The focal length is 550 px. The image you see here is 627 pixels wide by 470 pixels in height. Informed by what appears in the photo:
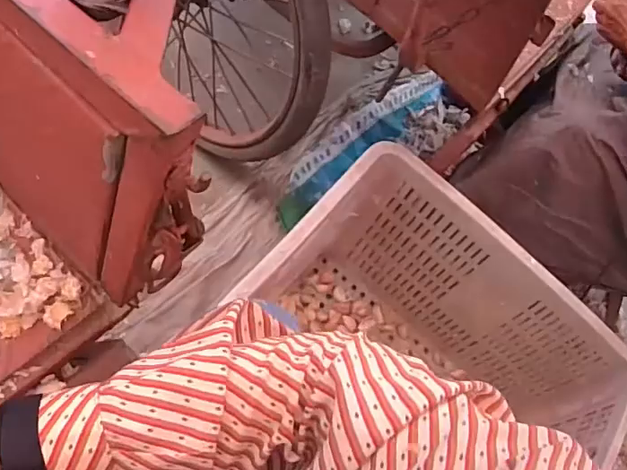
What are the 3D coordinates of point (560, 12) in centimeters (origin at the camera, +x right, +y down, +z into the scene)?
(50.6, -38.8, 93.3)

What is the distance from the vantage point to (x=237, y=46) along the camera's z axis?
85.0cm

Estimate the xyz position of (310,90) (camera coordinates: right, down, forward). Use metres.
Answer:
(-0.001, -0.192, 0.731)

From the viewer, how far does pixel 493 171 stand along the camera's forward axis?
2.505 feet

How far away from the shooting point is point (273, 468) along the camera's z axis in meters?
0.304

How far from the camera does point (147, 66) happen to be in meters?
0.243

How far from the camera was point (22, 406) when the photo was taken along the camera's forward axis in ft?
0.897

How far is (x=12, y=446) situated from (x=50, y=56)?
213 millimetres

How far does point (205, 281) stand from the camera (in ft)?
3.016

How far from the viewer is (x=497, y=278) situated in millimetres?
791

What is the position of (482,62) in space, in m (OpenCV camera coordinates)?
(0.216, -0.197, 0.632)

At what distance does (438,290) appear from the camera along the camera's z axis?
88.8 cm

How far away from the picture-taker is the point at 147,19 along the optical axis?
10.13 inches
